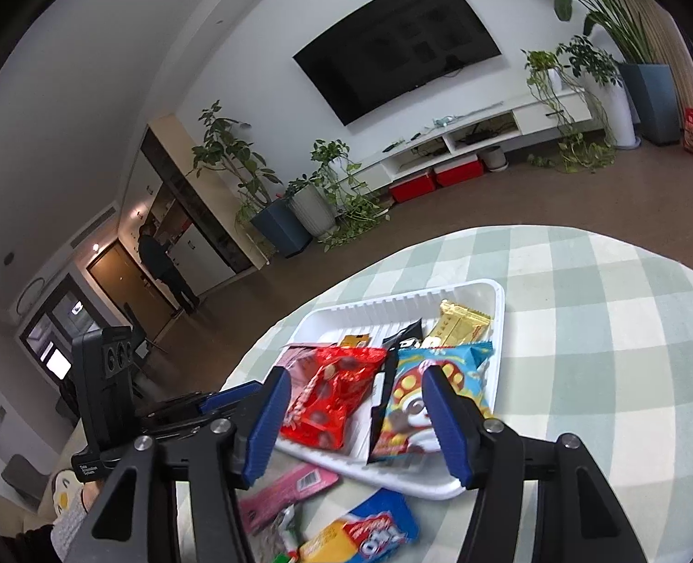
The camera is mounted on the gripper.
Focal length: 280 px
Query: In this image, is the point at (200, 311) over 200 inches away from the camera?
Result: No.
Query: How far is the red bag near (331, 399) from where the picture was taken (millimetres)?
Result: 231
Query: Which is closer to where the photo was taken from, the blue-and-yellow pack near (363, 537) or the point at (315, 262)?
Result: blue-and-yellow pack near (363, 537)
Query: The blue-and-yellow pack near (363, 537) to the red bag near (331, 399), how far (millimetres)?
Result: 126
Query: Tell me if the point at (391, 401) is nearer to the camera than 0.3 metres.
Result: Yes.
